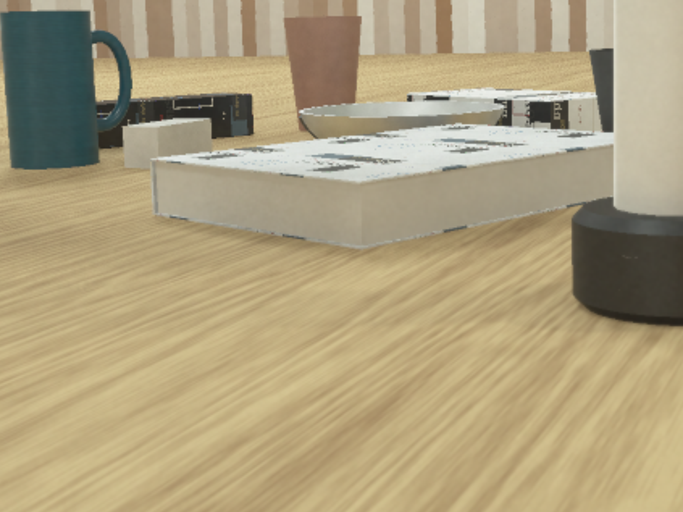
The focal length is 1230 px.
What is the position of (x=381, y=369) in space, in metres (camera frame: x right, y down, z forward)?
(0.012, 0.033, 0.365)

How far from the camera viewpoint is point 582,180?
66.0cm

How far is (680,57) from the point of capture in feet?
1.29

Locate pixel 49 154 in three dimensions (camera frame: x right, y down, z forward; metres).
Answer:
(-0.213, -0.075, 0.910)

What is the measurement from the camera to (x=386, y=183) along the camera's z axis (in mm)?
562

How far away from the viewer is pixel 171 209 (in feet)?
2.19

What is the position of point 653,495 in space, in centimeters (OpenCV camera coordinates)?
(6.7, 5.1, 26.2)

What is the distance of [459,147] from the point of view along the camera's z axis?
0.68 metres

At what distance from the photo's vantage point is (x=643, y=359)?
36.3 centimetres

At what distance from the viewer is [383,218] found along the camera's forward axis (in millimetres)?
563

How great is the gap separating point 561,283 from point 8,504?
0.835ft

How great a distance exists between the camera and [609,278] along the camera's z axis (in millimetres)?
406

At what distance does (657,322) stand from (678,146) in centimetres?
5.9

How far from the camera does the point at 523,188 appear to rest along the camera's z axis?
62.8 centimetres
